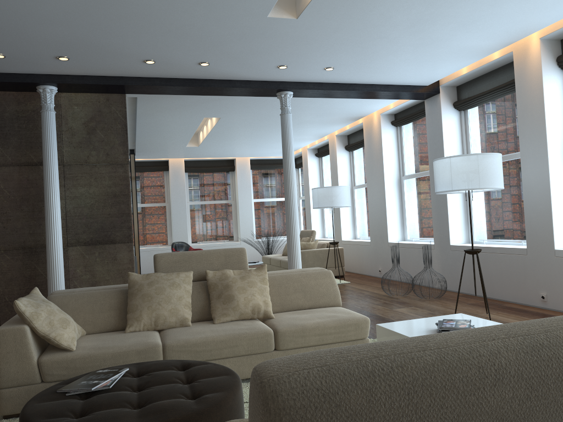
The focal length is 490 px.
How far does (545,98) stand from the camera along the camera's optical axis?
5.36 metres

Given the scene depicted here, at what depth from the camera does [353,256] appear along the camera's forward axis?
10.2 m

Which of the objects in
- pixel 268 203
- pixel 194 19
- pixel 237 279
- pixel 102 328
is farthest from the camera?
pixel 268 203

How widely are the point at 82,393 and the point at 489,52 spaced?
5.51 m

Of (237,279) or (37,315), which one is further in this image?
(237,279)

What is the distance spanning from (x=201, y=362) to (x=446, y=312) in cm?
366

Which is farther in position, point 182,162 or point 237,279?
point 182,162

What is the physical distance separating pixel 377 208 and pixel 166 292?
6020 millimetres

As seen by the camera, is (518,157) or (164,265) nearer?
(164,265)

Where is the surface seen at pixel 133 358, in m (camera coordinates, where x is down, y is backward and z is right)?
(0.98, -3.23, -0.98)

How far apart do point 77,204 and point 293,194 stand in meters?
2.73

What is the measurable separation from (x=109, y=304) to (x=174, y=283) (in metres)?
0.52

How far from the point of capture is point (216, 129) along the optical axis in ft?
30.8

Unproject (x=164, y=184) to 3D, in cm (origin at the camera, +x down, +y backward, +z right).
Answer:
(-73, -1333, -321)

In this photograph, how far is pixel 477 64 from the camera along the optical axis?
20.8 feet

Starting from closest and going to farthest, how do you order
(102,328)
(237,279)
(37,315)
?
(37,315), (102,328), (237,279)

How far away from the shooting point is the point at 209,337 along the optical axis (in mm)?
3413

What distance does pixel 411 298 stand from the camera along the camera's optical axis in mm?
6710

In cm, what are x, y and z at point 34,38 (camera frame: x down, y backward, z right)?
(-162, -456, -230)

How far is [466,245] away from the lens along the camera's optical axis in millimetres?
6785

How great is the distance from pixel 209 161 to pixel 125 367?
11.1m

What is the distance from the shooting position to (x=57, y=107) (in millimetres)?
6003

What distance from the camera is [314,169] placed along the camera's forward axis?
12.6m
